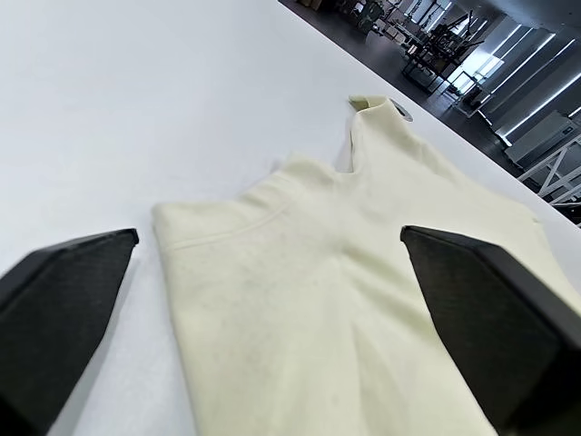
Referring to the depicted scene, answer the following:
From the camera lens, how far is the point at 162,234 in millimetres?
111

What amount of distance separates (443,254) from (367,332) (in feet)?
0.216

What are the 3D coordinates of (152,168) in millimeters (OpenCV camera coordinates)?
(-65, -29, 130)

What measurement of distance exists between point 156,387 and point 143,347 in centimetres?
1.3

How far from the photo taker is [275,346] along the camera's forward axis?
0.339ft

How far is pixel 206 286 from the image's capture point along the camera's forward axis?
10.6 cm

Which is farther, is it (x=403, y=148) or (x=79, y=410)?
(x=403, y=148)

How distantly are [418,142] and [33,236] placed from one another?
0.361 m

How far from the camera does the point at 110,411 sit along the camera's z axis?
0.247ft

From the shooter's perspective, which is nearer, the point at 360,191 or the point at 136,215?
the point at 136,215

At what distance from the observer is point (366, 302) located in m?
0.138

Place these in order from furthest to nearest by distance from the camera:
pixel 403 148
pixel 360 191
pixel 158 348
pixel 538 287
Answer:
1. pixel 403 148
2. pixel 360 191
3. pixel 158 348
4. pixel 538 287

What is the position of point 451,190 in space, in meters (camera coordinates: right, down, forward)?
(0.179, -0.043, 0.305)

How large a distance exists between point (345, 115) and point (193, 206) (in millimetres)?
224

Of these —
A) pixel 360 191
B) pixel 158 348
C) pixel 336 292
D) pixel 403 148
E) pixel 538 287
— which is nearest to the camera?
pixel 538 287

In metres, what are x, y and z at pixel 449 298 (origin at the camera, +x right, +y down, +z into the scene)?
(0.043, 0.018, 0.073)

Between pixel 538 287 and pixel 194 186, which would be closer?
pixel 538 287

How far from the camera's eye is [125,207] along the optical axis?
111 millimetres

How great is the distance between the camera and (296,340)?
10.8cm

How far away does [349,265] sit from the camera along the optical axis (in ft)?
0.486

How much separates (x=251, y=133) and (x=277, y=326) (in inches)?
5.16

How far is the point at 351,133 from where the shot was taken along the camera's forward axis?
0.271 metres

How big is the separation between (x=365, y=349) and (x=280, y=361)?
4.2cm
